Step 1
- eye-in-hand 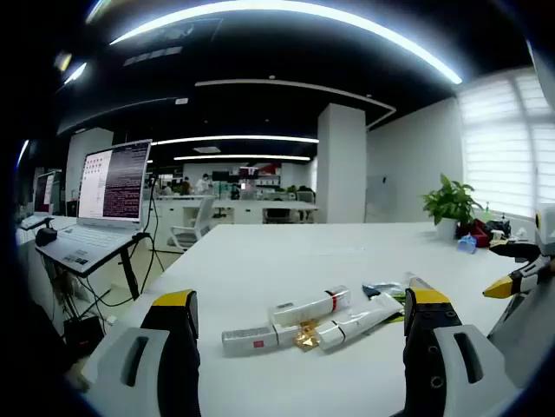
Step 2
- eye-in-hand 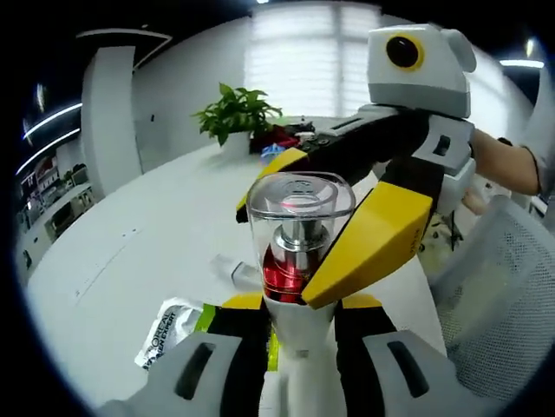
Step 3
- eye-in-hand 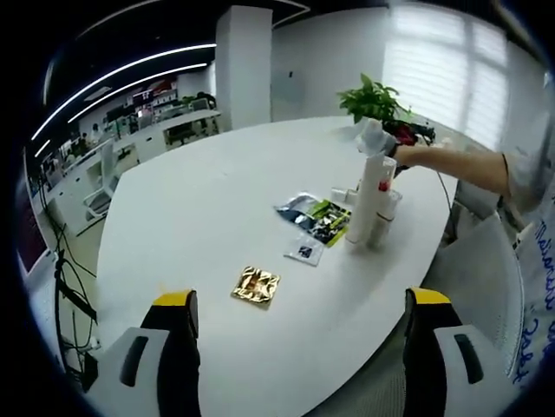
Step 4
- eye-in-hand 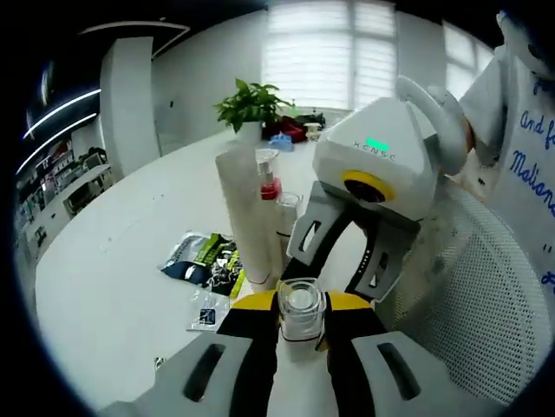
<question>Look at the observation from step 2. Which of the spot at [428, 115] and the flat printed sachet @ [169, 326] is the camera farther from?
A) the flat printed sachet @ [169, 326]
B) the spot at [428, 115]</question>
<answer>A)</answer>
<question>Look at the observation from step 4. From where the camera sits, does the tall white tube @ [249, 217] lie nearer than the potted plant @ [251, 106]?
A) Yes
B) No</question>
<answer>A)</answer>
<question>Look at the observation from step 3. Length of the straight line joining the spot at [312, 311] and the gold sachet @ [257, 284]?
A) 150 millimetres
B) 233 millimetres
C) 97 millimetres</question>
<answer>C)</answer>
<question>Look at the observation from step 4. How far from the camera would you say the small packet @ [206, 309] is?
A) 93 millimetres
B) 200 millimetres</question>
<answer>B)</answer>
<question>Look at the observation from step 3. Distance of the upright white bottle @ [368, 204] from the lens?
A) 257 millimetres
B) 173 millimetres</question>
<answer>A)</answer>
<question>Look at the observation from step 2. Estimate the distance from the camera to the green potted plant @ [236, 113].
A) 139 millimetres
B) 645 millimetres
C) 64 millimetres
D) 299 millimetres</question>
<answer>B)</answer>
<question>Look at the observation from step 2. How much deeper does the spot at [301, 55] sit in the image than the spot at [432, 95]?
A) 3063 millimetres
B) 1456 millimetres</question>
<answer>B)</answer>
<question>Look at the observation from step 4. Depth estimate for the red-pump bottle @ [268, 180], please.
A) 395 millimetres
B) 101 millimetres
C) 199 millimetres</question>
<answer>C)</answer>
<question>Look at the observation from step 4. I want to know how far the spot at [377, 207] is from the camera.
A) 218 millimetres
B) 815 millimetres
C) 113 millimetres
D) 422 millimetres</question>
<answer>C)</answer>
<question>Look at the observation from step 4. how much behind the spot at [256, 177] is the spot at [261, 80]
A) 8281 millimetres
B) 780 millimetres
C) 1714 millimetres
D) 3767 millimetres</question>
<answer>C)</answer>
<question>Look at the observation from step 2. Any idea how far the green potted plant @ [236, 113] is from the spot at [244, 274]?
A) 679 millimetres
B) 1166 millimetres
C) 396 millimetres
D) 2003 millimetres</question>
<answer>A)</answer>
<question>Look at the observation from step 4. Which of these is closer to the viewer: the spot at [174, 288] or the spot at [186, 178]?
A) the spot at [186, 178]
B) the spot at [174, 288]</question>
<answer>B)</answer>
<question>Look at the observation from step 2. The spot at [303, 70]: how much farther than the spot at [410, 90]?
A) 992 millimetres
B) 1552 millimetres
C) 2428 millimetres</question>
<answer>B)</answer>
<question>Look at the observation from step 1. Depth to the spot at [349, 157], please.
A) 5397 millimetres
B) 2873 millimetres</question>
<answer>B)</answer>
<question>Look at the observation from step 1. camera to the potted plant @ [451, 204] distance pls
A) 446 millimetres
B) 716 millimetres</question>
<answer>B)</answer>
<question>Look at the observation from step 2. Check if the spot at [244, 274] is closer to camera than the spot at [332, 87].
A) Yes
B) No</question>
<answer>A)</answer>
